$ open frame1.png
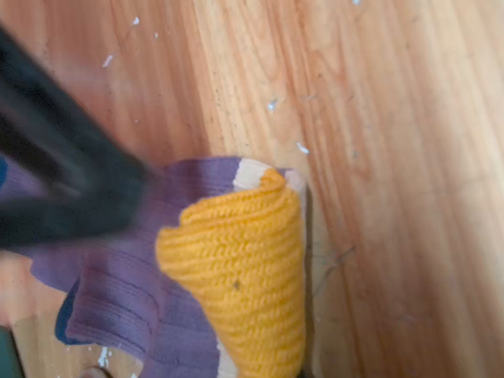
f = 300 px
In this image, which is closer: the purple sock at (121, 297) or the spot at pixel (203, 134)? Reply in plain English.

Comparing the purple sock at (121, 297) with the spot at pixel (203, 134), the nearer to the camera is the spot at pixel (203, 134).

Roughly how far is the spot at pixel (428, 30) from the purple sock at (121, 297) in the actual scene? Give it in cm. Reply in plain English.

The spot at pixel (428, 30) and the purple sock at (121, 297) sit about 15.6 cm from each other.

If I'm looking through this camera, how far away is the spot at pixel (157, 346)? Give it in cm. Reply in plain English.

The spot at pixel (157, 346) is at a depth of 12.4 cm.

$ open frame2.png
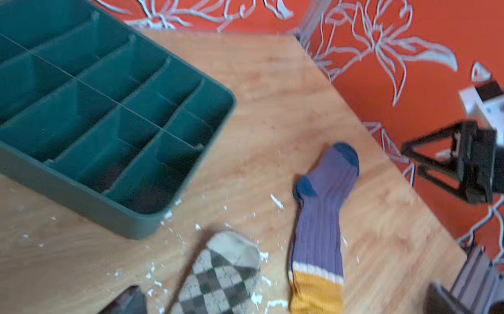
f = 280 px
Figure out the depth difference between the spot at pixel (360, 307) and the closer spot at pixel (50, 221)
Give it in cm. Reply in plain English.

Along the optical axis, the spot at pixel (360, 307) is offset behind the spot at pixel (50, 221) by 8.6 cm.

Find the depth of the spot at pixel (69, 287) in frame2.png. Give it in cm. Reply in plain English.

The distance between the camera and the spot at pixel (69, 287) in frame2.png comes out to 31.5 cm.

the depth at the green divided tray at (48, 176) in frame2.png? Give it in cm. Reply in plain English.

The green divided tray at (48, 176) in frame2.png appears at a camera distance of 29.4 cm.

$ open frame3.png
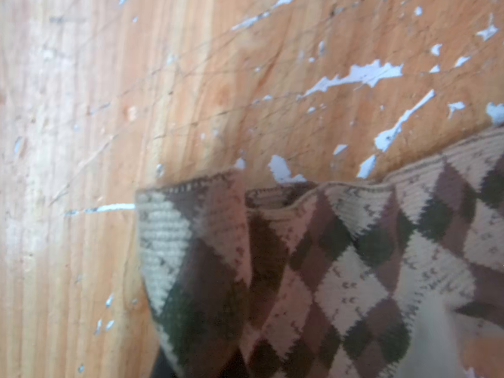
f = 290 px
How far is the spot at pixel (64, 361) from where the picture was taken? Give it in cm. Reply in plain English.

The spot at pixel (64, 361) sits 9.9 cm from the camera.

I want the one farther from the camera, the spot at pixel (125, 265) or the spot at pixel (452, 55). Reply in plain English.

Looking at the spot at pixel (125, 265) and the spot at pixel (452, 55), the one further back is the spot at pixel (452, 55).

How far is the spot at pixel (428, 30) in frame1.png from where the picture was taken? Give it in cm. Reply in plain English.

The depth of the spot at pixel (428, 30) in frame1.png is 7.5 cm.

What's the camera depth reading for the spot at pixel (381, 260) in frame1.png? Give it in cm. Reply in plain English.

From the lens, the spot at pixel (381, 260) in frame1.png is about 8.0 cm away.

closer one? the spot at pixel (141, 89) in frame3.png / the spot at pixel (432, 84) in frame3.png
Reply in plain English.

Of the spot at pixel (141, 89) in frame3.png and the spot at pixel (432, 84) in frame3.png, the lower depth value goes to the spot at pixel (141, 89) in frame3.png.

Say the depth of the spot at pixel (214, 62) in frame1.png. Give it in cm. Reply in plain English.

Seen from the camera, the spot at pixel (214, 62) in frame1.png lies at a depth of 12.5 cm.

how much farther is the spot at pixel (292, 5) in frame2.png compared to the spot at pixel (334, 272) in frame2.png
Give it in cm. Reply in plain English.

The difference in camera distance, the spot at pixel (292, 5) in frame2.png minus the spot at pixel (334, 272) in frame2.png, is 33.2 cm.

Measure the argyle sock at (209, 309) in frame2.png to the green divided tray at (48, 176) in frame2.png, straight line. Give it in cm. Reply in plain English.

The Euclidean distance from the argyle sock at (209, 309) in frame2.png to the green divided tray at (48, 176) in frame2.png measures 21.5 cm.

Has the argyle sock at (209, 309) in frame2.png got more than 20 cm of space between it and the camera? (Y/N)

Y

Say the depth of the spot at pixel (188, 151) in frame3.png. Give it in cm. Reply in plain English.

As far as I can tell, the spot at pixel (188, 151) in frame3.png is 9.5 cm from the camera.

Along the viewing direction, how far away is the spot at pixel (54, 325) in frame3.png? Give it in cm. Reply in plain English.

From where the picture was taken, the spot at pixel (54, 325) in frame3.png is about 9.4 cm away.

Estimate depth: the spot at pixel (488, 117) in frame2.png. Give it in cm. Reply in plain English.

In camera coordinates, the spot at pixel (488, 117) in frame2.png has a depth of 32.5 cm.

